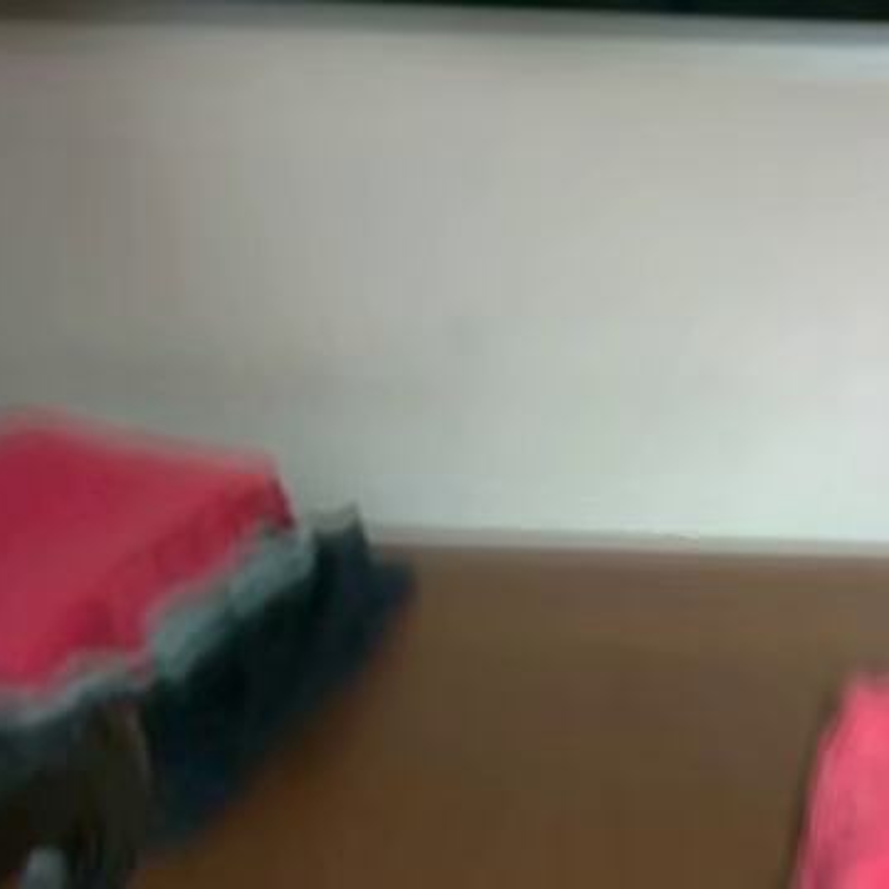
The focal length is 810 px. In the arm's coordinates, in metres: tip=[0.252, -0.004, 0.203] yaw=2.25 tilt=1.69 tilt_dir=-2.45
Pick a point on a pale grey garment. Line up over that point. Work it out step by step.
Pale grey garment: at (270, 576)
Going straight down, the gripper lands: below the picture
Gap right in the picture ≈ -0.156 m
Gap up in the picture ≈ 0.350 m
Picture right, in the arm's axes = (cos(yaw), sin(yaw)) = (cos(2.25), sin(2.25)) = (-0.628, 0.778)
Picture up, in the arm's axes = (-sin(yaw), cos(yaw)) = (-0.778, -0.628)
Move = gap right × picture right + gap up × picture up = -0.156 × (-0.628, 0.778) + 0.350 × (-0.778, -0.628) = (-0.174, -0.341) m
Goal = tip + move = (0.252, -0.004) + (-0.174, -0.341) = (0.078, -0.345) m
Distance to move = √((-0.174)² + (-0.341)²) = 0.383 m
Lined up already (within 0.02 m)? 0.383 ≥ 0.02, so no
